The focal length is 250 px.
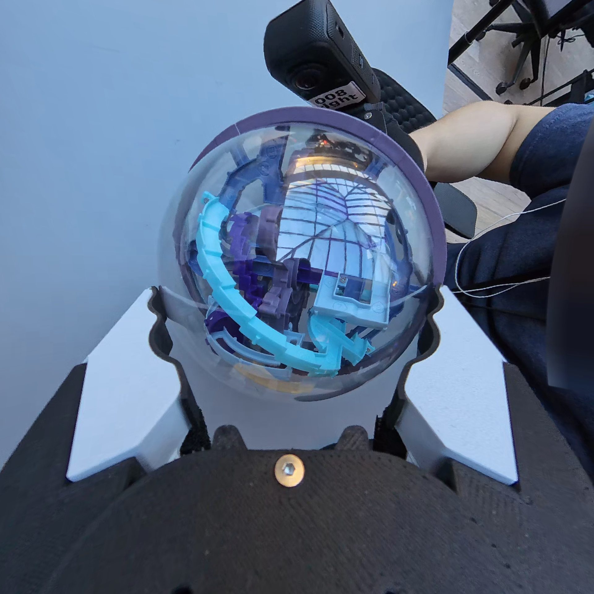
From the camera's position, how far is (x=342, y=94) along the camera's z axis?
18.4 centimetres

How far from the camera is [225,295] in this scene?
102 mm

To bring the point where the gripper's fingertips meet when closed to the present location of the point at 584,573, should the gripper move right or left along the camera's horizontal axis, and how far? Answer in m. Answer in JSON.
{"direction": "right", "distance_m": 0.048}

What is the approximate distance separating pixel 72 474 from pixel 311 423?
280mm

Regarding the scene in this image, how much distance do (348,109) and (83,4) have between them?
0.762ft

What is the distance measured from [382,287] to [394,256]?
0.056 ft

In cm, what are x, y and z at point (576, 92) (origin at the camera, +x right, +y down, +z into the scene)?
(179.6, -131.5, 159.9)

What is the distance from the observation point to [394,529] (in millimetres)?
43

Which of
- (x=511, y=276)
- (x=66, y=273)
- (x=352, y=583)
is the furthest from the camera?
(x=511, y=276)

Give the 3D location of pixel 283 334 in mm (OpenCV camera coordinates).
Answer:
(-6, 16, 108)

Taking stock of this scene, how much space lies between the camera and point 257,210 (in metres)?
0.116

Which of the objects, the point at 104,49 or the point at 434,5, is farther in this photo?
the point at 434,5

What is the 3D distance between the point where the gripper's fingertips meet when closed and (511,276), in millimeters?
359

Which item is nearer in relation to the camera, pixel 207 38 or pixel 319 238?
pixel 319 238

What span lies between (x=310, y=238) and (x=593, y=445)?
0.416 meters

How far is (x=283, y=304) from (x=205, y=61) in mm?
285

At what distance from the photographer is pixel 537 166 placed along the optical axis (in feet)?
1.094

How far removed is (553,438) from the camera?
0.059m

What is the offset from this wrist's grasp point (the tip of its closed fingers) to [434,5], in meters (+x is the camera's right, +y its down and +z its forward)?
(0.225, -0.462, 0.254)

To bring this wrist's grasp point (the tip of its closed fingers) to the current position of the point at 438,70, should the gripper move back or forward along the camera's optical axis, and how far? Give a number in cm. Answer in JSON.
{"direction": "forward", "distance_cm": 25.9}

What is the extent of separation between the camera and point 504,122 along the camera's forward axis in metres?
0.341

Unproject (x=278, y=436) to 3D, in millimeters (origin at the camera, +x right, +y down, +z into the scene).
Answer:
(-21, 157, 281)

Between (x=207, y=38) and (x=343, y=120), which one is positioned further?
(x=207, y=38)

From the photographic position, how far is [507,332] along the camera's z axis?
1.151 feet

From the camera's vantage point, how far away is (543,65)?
2.033m

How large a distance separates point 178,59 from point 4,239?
216 mm

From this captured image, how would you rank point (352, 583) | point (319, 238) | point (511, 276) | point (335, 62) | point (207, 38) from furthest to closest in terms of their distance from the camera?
1. point (511, 276)
2. point (207, 38)
3. point (335, 62)
4. point (319, 238)
5. point (352, 583)
